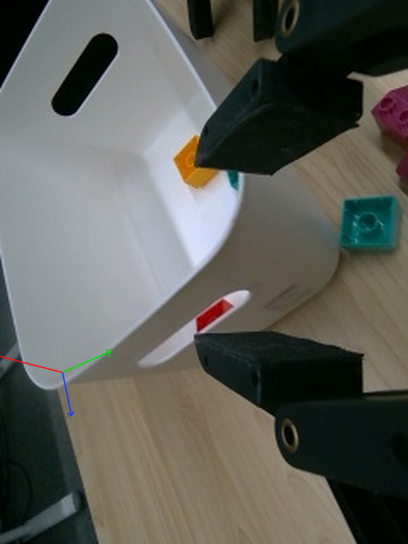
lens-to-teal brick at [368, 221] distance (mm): 242
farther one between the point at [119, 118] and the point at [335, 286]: point at [119, 118]
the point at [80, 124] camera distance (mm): 355
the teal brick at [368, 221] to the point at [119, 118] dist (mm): 254
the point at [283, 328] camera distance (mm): 281
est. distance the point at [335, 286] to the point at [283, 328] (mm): 51
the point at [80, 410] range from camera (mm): 413
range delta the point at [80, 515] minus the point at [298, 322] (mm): 1054
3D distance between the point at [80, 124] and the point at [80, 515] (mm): 1476
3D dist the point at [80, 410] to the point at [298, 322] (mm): 280
